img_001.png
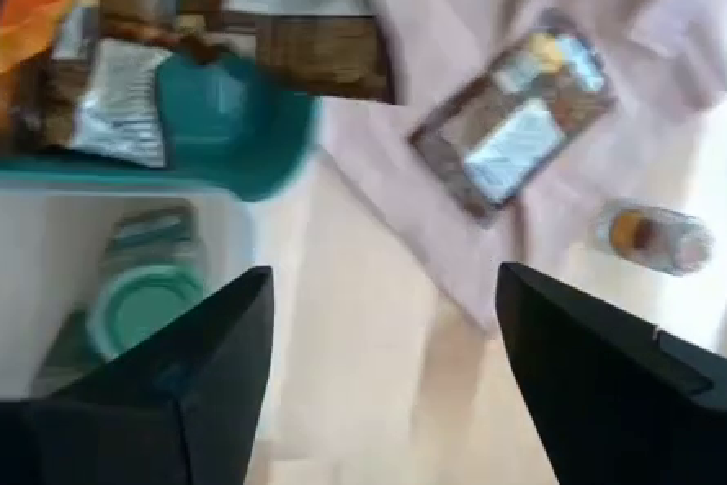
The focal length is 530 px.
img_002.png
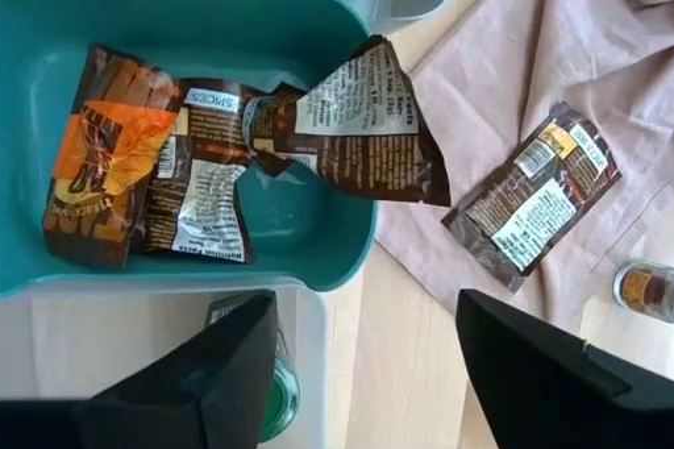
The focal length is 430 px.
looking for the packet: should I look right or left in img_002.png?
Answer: Right
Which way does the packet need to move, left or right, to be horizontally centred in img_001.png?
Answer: Left
